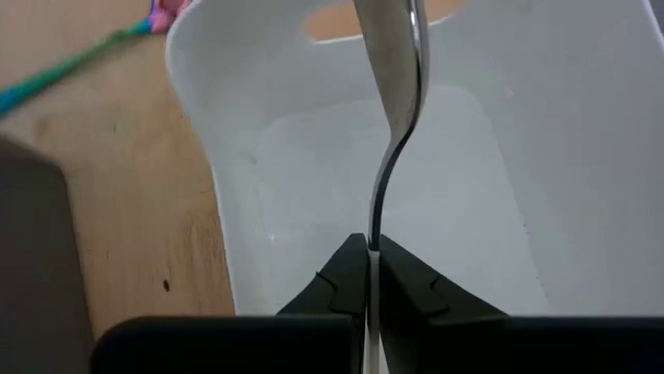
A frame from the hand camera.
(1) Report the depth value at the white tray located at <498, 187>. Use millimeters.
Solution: approximately 168mm
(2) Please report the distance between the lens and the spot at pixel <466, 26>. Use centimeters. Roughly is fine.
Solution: approximately 18cm
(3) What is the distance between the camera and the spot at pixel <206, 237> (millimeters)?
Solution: approximately 160mm
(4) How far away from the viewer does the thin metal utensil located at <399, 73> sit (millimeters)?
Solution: approximately 82mm
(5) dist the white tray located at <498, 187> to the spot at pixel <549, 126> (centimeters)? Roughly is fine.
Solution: approximately 4cm
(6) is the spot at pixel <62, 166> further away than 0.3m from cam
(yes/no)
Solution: no
